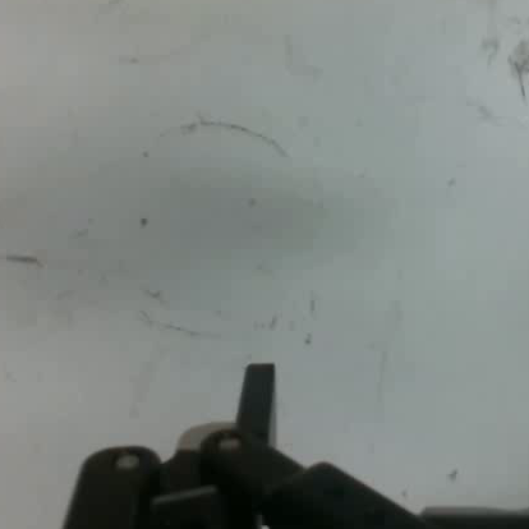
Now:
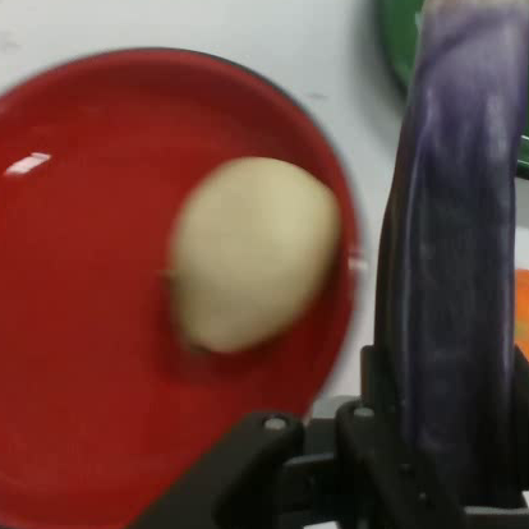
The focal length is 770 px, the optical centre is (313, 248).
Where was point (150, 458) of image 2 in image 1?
out of view
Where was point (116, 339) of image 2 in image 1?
out of view
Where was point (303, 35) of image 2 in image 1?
out of view
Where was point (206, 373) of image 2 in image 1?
out of view
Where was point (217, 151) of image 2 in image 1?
out of view
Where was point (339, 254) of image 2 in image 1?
out of view
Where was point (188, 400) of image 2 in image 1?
out of view
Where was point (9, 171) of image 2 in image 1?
out of view
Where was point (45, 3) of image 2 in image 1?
out of view
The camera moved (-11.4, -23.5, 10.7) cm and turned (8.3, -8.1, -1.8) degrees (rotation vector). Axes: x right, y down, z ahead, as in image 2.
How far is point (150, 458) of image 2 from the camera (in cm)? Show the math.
In image 1: out of view, so can't triangulate
Depth ≈ 36.3 cm
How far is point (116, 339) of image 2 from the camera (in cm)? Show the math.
In image 1: out of view, so can't triangulate
Depth ≈ 38.6 cm
